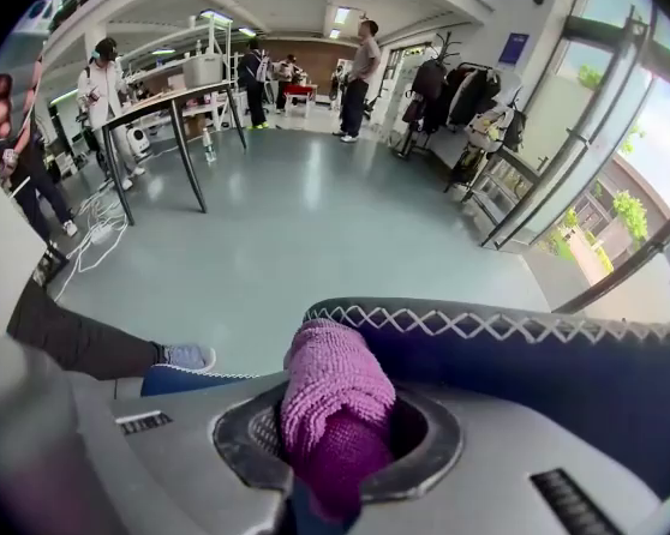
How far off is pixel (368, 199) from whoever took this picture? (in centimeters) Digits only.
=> 141
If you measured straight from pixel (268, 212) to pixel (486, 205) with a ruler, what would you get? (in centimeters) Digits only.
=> 223
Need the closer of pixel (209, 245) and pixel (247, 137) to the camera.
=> pixel (209, 245)
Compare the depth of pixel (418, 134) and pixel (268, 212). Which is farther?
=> pixel (418, 134)
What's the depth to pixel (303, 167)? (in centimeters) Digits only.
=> 159
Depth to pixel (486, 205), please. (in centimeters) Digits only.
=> 162
